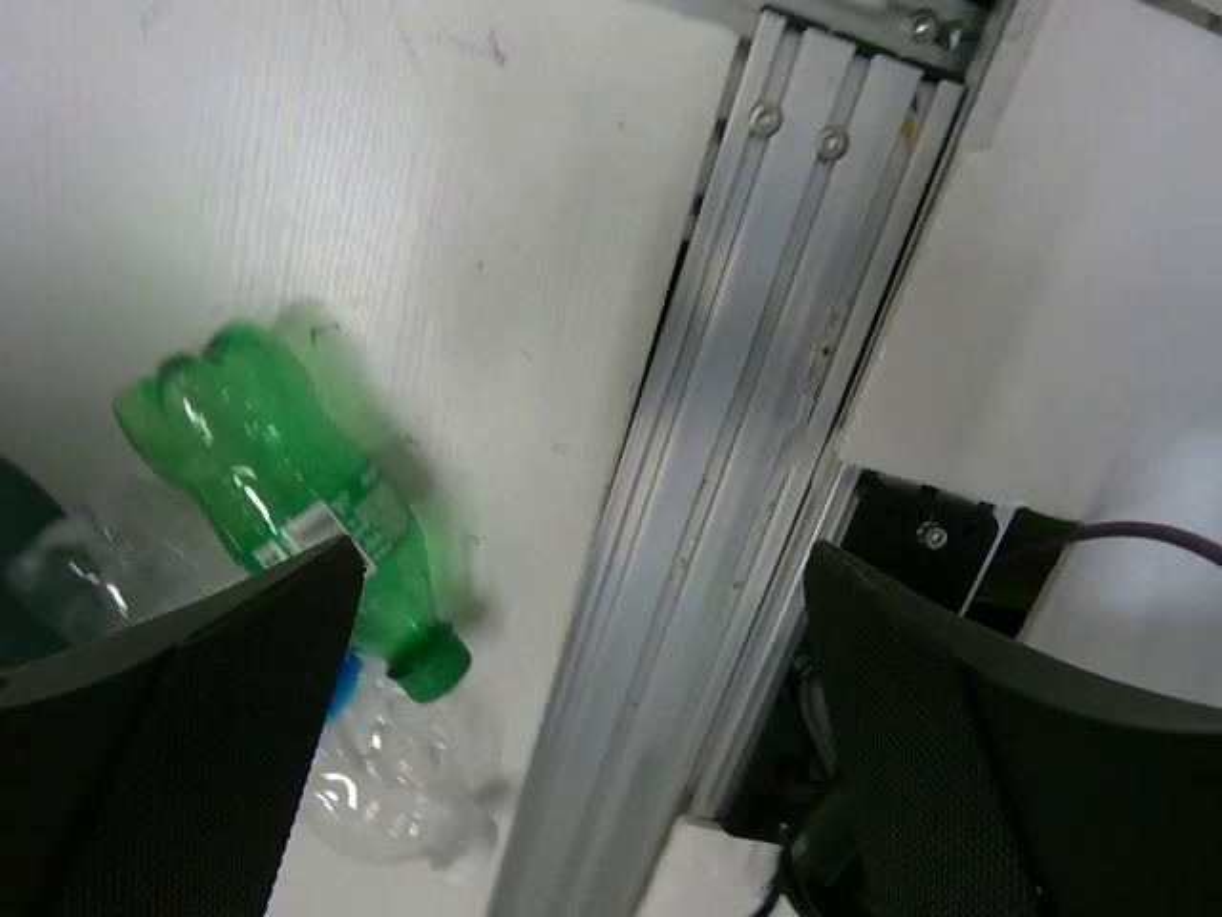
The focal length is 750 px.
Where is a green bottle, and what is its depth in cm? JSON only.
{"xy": [231, 425], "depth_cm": 24.7}
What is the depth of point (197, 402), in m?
0.244
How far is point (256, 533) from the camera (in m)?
0.249
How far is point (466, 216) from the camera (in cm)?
28.2
